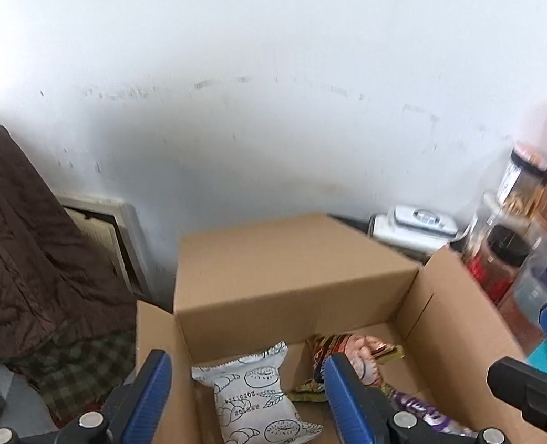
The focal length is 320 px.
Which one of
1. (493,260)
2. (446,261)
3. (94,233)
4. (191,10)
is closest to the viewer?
(446,261)

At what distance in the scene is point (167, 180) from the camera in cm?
60.7

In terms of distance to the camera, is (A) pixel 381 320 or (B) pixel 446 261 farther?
(A) pixel 381 320

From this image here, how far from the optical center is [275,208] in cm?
56.7

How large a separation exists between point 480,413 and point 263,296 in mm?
218

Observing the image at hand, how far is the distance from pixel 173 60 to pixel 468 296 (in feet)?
1.650

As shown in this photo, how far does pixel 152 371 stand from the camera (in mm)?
91

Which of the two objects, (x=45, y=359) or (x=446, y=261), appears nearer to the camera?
(x=446, y=261)

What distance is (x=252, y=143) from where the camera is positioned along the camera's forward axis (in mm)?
505

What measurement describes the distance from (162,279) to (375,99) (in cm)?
68.0

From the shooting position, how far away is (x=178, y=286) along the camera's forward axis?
11.07 inches

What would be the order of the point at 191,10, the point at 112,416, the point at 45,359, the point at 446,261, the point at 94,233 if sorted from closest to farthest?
the point at 112,416 < the point at 446,261 < the point at 191,10 < the point at 45,359 < the point at 94,233

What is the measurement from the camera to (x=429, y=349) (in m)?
0.276

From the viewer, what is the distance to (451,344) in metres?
0.245

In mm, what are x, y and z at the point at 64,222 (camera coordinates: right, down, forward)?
(-429, -13, 570)

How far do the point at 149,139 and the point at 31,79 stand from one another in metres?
0.376

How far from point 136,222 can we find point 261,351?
535 millimetres

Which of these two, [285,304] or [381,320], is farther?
[381,320]

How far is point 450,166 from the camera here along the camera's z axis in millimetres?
414

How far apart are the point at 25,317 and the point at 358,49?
27.51 inches

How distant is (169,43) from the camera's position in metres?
0.437

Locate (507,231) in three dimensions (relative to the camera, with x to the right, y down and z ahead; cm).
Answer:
(29.6, -0.2, 33.0)

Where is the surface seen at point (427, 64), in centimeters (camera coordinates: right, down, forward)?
(20.0, -21.0, 34.8)
